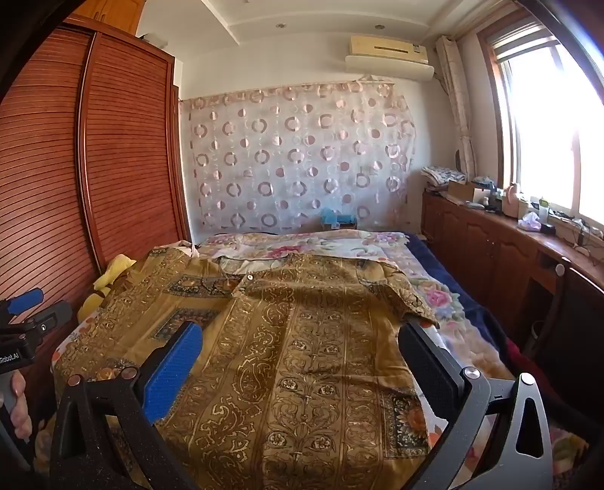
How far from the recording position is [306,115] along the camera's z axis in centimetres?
185.9

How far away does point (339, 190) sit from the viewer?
2127 millimetres

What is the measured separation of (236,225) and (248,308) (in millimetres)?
2066

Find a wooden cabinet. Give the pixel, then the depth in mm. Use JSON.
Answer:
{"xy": [490, 242], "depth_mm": 1095}

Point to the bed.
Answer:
(445, 300)

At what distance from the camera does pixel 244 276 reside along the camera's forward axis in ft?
1.53

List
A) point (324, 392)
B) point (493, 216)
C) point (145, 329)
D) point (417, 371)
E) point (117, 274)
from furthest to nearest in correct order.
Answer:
point (493, 216) > point (117, 274) > point (145, 329) > point (324, 392) > point (417, 371)

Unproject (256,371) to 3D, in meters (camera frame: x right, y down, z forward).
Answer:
(-0.054, 0.139, 0.254)

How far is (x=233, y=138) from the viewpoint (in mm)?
1972

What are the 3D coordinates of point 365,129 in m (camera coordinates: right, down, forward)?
(0.593, -1.179, 1.864)

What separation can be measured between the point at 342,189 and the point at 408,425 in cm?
213.3

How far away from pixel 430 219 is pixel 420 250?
2.962ft

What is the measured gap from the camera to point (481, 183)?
1.38 metres

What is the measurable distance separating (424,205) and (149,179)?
7.513 ft

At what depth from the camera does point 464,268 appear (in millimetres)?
1387

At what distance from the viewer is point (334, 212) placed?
2.20 m

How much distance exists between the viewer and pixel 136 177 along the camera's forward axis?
3.030 feet

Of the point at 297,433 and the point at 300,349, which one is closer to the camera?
the point at 297,433

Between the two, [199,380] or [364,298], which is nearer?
[199,380]
